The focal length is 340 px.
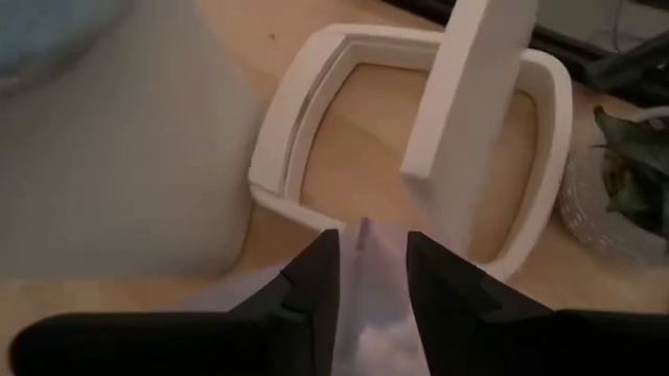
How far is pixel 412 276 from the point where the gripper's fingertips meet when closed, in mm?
19

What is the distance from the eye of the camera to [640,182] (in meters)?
0.181

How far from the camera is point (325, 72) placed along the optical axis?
0.315 m

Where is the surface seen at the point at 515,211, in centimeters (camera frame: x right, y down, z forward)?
(14.2, 1.7, 26.8)

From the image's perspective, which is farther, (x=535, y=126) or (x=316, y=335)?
(x=535, y=126)

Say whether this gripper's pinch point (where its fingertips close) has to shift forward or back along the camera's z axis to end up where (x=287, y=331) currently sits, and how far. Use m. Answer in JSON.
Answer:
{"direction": "back", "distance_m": 0.061}

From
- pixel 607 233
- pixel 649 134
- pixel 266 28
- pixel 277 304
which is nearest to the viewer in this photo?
pixel 277 304

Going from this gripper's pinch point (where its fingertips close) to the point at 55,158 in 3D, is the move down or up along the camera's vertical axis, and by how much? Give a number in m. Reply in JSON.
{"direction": "up", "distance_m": 0.032}

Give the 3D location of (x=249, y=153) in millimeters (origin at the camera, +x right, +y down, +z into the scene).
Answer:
(-81, -34, 313)

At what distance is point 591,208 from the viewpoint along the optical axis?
0.698 feet

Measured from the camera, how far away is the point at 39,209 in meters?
0.148

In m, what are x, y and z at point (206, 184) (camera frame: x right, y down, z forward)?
(-0.098, -0.004, 0.254)

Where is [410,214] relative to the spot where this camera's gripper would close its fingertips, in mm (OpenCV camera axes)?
(51, 2, 177)

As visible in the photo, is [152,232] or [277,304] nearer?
[277,304]

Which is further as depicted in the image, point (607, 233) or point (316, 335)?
point (607, 233)

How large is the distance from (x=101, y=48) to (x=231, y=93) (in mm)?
128

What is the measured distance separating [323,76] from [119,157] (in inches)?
7.64

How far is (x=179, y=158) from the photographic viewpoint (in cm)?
22.0

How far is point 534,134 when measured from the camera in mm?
281

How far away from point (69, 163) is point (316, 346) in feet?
0.496

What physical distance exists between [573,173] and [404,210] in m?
0.123

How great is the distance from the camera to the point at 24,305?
1.179 ft

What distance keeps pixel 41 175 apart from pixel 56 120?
25mm

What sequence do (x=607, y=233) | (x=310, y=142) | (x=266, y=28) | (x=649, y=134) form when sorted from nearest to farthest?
(x=649, y=134), (x=607, y=233), (x=310, y=142), (x=266, y=28)

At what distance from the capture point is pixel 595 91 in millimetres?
278

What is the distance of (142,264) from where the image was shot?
221 mm
